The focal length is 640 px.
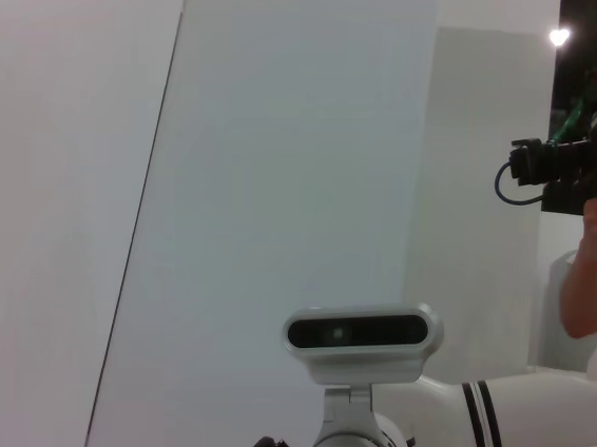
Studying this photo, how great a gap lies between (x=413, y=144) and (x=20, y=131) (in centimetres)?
54.2

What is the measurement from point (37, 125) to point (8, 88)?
5.7 cm

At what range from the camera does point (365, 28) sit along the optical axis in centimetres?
100.0

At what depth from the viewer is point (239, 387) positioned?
2.828 ft

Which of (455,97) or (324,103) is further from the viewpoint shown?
(455,97)

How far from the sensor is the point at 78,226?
2.542 feet

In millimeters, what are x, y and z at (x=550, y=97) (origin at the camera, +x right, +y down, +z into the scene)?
(794, -399, 2052)

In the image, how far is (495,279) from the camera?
6.270ft

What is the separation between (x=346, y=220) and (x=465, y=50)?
137.6 cm

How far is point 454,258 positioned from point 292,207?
111.4 cm

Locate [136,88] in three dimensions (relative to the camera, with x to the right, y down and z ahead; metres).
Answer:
(-0.222, -0.186, 0.883)

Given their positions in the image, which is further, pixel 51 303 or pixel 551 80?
pixel 551 80

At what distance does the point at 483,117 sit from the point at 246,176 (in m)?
1.306

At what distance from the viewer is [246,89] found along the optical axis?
97.0 centimetres

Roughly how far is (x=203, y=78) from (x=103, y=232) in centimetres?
29.0

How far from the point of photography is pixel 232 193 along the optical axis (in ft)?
3.050

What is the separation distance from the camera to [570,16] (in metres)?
5.261

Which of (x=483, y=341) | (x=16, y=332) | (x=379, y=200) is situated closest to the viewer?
(x=16, y=332)

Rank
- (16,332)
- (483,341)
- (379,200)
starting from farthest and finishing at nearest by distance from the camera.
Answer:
(483,341), (379,200), (16,332)

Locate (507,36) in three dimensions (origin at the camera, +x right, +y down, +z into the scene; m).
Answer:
(0.676, -0.607, 2.097)

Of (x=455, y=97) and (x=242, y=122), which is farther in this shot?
(x=455, y=97)

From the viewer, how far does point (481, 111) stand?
2038 mm

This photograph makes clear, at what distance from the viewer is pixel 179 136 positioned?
950 millimetres
